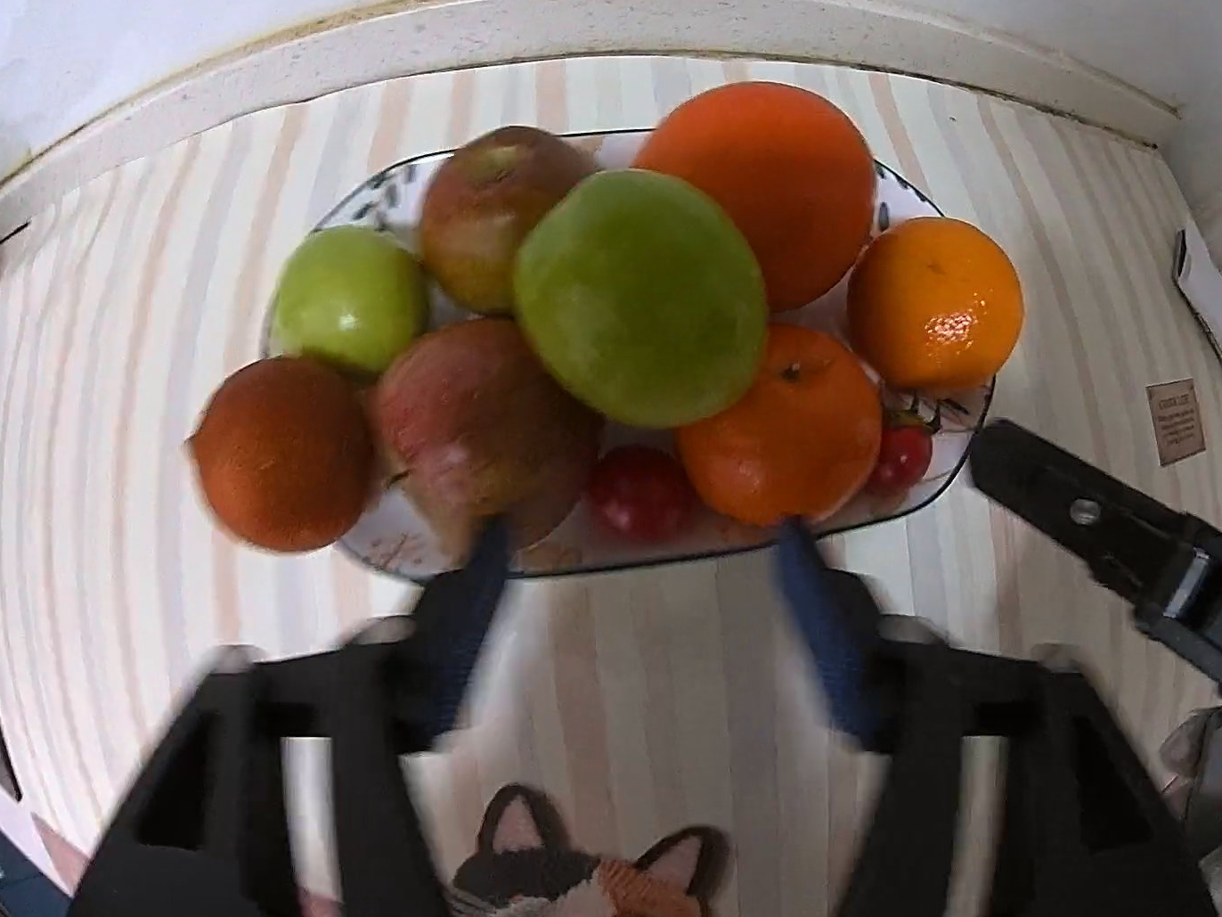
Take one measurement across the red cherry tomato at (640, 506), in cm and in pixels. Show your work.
Actual size ~ 2.7 cm
Opposite edges: (631, 540), (657, 449)
Apparent size = sqrt((657 - 631)**2 + (540 - 449)**2) = 95 px
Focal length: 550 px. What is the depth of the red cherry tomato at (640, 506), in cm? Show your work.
Distance = focal length * actual size / apparent size = 550 * 2.7 / 95 = 15.6 cm
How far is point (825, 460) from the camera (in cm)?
13.8
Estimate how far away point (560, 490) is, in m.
0.135
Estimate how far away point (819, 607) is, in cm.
8.2
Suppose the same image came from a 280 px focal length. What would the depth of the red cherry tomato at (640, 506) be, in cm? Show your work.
Distance = focal length * actual size / apparent size = 280 * 2.7 / 95 = 8.0 cm
